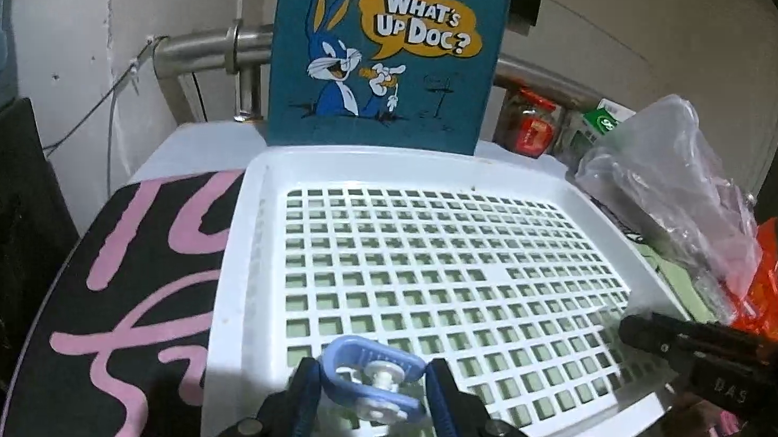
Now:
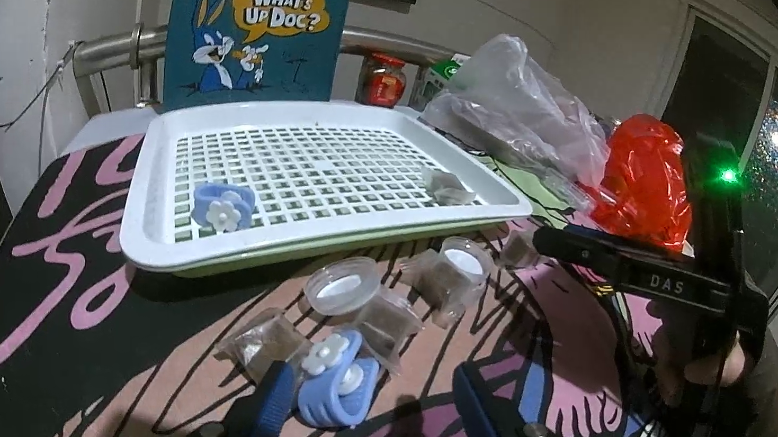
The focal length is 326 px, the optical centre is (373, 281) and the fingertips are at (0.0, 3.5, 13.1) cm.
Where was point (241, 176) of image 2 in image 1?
[380, 268]
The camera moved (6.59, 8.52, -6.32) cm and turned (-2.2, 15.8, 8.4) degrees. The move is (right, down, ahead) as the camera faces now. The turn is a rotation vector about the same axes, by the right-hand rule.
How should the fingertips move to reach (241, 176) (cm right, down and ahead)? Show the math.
Same point in image 1: (380, 268)
Lens distortion: too large to triangulate
Estimated depth ≈ 23.8 cm
Right of the camera ≈ -10.7 cm
Down from the camera ≈ -8.5 cm
From the fingertips = (right, down, depth) − fingertips = (-10.7, -8.5, 23.8) − (0.0, 3.5, 13.1) = (-10.7, -12.0, 10.7) cm
If I closed now, would that point be between the fingertips? no
